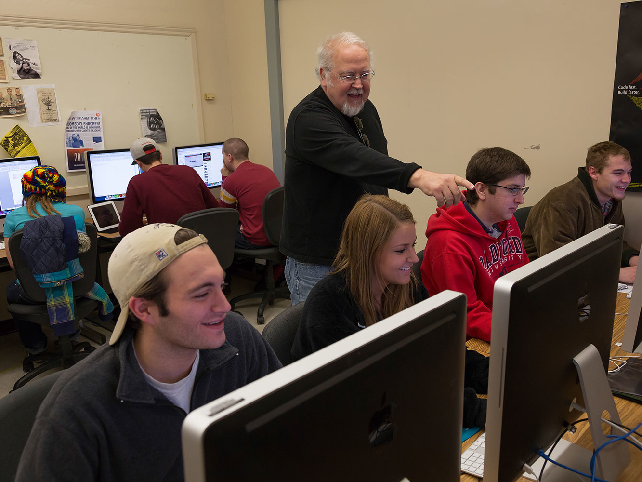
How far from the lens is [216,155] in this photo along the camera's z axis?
4.53m

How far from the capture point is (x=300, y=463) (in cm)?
55

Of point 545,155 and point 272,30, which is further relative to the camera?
point 272,30

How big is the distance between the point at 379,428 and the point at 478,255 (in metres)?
1.33

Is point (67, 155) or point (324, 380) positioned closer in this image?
point (324, 380)

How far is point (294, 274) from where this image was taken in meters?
2.02

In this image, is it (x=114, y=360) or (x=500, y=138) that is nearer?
(x=114, y=360)

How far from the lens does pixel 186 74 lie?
4466 mm

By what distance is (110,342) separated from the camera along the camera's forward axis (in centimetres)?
105

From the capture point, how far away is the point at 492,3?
300cm

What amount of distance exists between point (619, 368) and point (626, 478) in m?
0.48

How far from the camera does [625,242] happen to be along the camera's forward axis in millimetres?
2779

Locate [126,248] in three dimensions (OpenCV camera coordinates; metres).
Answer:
(-0.37, 0.01, 1.04)

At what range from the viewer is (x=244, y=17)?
4433 millimetres

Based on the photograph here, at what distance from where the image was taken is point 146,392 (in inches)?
39.3

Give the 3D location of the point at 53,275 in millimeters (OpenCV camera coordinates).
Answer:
(-1352, 177, 2804)

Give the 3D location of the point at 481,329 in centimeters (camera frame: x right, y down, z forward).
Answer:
(50, 27, 168)

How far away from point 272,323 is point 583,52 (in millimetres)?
2229

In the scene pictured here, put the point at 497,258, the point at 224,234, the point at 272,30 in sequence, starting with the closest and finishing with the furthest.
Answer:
the point at 497,258 → the point at 224,234 → the point at 272,30

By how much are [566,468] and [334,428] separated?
2.32ft

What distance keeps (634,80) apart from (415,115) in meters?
1.27

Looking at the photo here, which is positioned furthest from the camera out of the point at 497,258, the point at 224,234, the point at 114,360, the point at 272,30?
the point at 272,30

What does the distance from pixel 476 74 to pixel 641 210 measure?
1.17 metres
